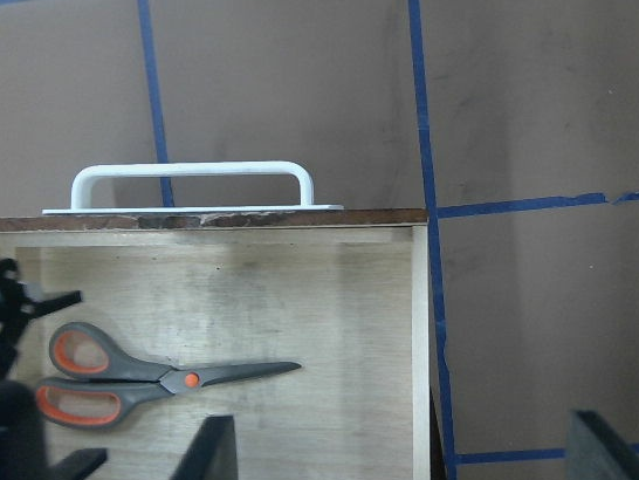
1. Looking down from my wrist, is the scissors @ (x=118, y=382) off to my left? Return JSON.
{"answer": true}
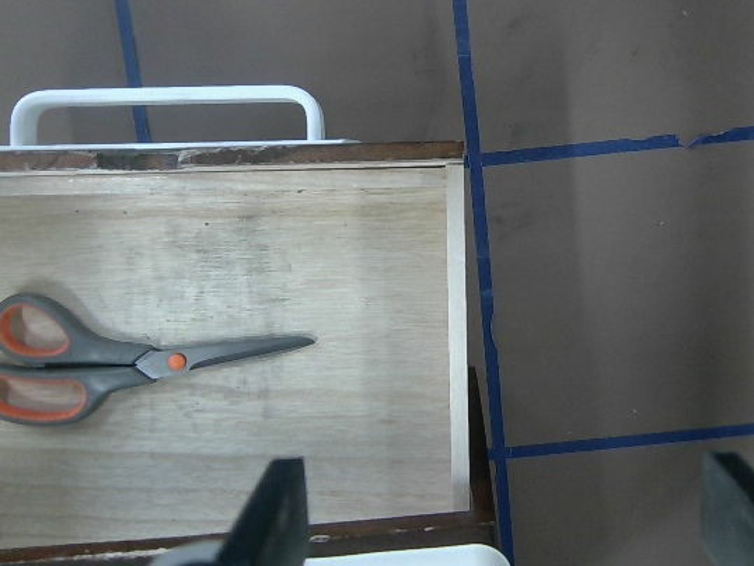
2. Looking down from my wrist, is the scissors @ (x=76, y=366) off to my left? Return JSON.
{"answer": true}
